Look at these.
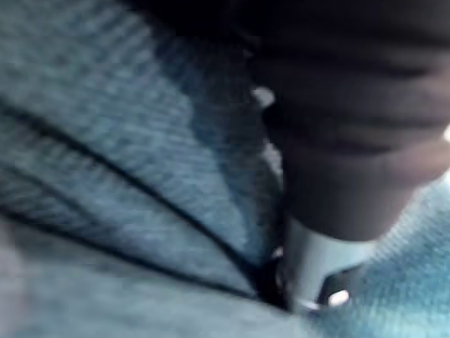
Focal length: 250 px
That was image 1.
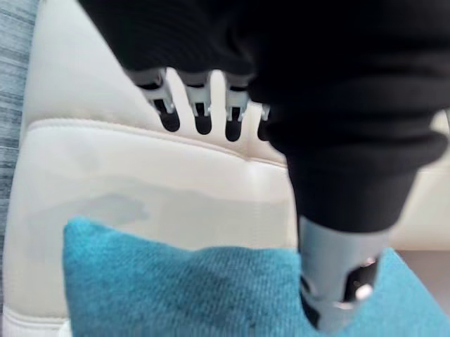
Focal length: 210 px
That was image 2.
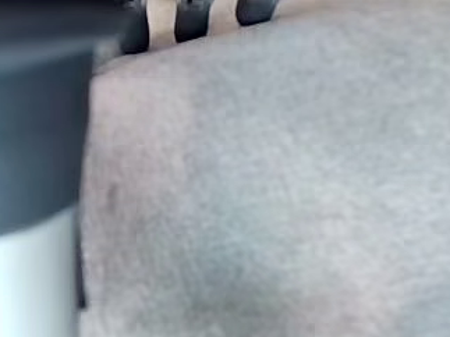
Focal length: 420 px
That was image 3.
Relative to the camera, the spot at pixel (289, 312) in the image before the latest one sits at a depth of 0.125 m.
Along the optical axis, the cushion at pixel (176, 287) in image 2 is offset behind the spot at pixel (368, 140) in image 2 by 0.079 m.
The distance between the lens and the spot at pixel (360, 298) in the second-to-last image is 0.071 m.
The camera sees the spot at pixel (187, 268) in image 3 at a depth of 0.105 m.
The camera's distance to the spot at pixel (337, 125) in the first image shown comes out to 0.096 m.
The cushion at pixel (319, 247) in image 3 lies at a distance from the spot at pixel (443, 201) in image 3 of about 0.037 m.
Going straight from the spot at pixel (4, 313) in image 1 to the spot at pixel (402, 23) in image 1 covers 0.176 m.
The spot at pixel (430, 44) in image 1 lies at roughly 0.080 m from the camera.
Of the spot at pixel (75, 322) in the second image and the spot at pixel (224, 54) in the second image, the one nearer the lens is the spot at pixel (224, 54) in the second image.
